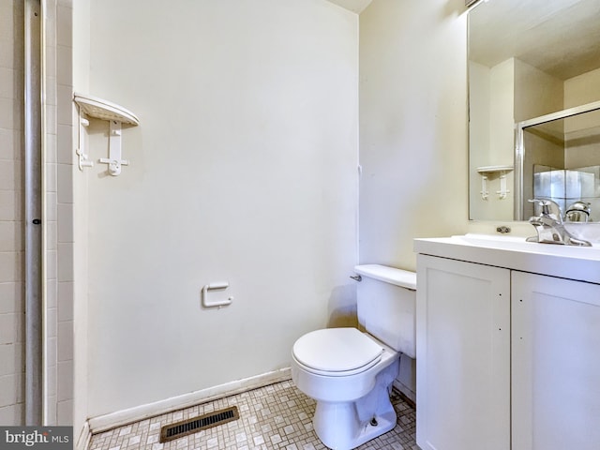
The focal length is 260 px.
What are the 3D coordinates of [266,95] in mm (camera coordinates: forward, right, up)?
(1541, -201, 785)

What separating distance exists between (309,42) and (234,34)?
19.4 inches

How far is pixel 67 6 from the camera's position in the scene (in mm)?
974

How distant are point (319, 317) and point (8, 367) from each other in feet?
4.65

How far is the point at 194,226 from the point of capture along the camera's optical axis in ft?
4.55

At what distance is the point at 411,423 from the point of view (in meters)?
1.29

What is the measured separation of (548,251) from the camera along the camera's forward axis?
2.31 ft

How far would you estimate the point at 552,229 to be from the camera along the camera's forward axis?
0.91 metres

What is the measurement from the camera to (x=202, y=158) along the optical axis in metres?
1.40

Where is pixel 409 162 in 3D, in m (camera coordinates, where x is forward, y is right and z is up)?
(1.46, 0.62, 0.36)

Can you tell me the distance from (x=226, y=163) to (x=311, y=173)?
0.54 metres

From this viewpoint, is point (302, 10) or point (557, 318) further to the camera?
point (302, 10)

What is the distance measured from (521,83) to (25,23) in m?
1.92

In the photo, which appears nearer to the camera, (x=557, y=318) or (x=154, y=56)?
(x=557, y=318)

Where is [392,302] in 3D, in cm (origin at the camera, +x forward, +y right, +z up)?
(126, 46, -38)

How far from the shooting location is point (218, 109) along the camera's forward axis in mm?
1425

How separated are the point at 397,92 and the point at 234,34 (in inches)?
39.4

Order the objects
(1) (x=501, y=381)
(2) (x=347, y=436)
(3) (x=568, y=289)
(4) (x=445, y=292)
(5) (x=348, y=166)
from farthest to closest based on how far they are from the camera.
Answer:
(5) (x=348, y=166), (2) (x=347, y=436), (4) (x=445, y=292), (1) (x=501, y=381), (3) (x=568, y=289)

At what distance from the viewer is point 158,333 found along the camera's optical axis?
4.35 feet

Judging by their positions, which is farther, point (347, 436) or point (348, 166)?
point (348, 166)

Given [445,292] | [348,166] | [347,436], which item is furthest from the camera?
[348,166]

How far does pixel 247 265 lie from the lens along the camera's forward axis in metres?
1.51

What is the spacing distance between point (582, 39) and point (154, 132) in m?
1.80
